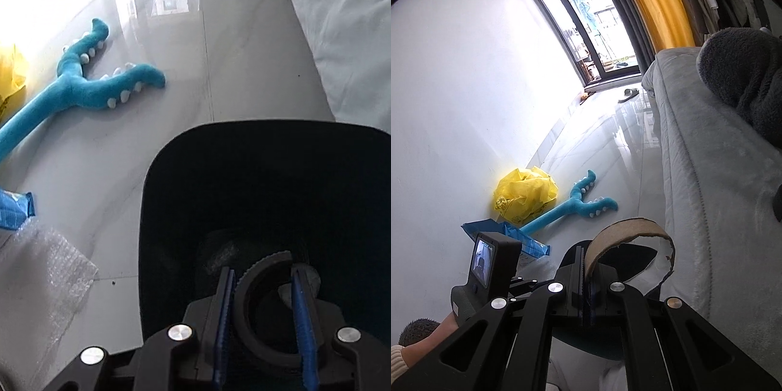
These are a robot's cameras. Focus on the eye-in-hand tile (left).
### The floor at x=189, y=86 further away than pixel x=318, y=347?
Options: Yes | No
Yes

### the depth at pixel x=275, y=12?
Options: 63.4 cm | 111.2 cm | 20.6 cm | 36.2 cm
63.4 cm

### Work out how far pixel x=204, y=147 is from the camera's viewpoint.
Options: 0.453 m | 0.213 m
0.213 m

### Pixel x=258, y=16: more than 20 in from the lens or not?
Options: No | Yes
Yes

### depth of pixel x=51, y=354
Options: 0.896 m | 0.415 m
0.415 m

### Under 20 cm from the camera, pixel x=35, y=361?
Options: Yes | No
No

